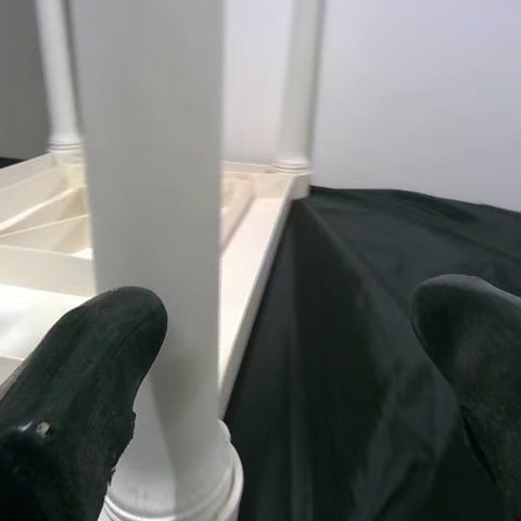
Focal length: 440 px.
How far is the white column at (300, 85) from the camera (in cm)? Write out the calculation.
Real size ≈ 3.7 cm
Endpoints: (285, 84), (316, 87)
Apparent size = √((316 − 285)² + (87 − 84)²) = 31 px
Depth = focal length × real size / apparent size = 440 × 3.7 / 31 = 52.5 cm
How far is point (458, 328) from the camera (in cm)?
8.3
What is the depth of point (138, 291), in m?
0.093
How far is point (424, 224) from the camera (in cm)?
52.5
